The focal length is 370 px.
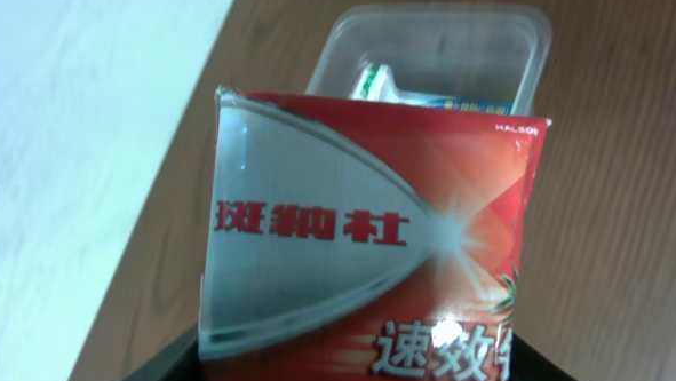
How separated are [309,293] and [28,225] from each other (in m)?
0.427

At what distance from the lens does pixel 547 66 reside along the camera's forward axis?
0.906 ft

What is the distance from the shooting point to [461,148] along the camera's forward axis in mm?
69

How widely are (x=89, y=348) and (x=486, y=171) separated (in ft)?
1.728

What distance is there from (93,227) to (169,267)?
103mm

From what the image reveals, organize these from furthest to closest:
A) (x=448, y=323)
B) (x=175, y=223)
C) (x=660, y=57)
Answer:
(x=175, y=223) → (x=660, y=57) → (x=448, y=323)

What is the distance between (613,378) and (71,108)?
0.493 metres

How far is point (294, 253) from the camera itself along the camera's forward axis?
69 mm

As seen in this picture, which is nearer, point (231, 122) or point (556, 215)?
point (231, 122)

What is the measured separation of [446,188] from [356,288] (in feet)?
0.081

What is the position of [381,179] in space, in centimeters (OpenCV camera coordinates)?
(0.8, -0.2, 6.9)

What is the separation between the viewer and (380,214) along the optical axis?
0.225 ft

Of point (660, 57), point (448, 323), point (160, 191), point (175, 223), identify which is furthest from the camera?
point (160, 191)

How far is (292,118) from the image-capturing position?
71mm

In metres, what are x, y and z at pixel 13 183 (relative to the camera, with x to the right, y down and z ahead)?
(-0.310, -0.007, 0.348)

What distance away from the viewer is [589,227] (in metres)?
0.233

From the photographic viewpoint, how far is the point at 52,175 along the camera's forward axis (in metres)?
0.372

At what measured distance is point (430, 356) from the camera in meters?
0.065

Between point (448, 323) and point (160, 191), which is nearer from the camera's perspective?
point (448, 323)

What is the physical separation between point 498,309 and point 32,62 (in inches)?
17.18

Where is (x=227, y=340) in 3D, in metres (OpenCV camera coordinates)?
(-0.021, 0.028, 0.069)

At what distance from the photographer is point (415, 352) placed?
0.066m

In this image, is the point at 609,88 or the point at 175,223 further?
the point at 175,223
